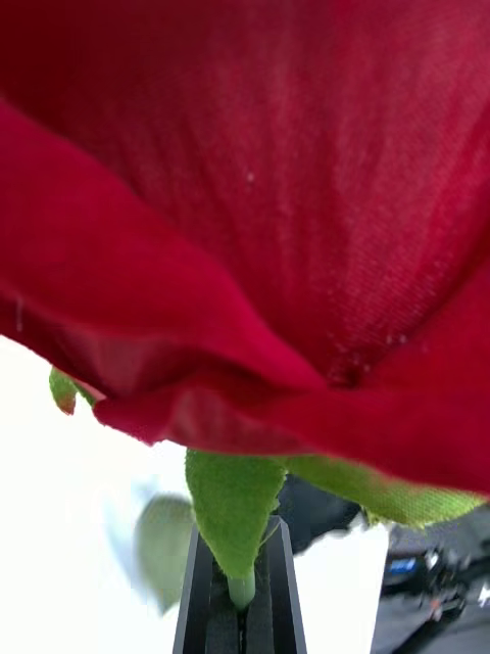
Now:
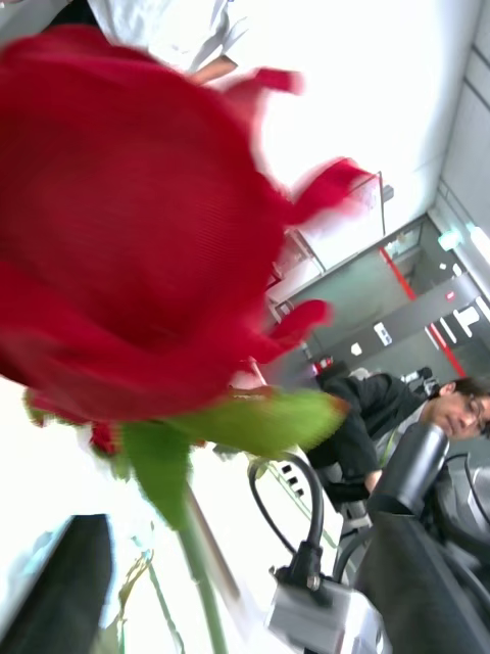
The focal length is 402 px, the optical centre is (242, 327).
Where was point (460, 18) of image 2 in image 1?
out of view
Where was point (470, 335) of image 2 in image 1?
out of view
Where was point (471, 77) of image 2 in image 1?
out of view
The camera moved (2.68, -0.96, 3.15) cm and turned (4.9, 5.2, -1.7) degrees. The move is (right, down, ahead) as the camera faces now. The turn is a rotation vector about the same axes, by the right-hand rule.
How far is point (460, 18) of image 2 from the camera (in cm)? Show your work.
Same point in image 1: out of view, so can't triangulate
Depth ≈ 265.2 cm
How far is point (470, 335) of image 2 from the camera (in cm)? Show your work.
Same point in image 1: out of view, so can't triangulate
Depth ≈ 400.2 cm
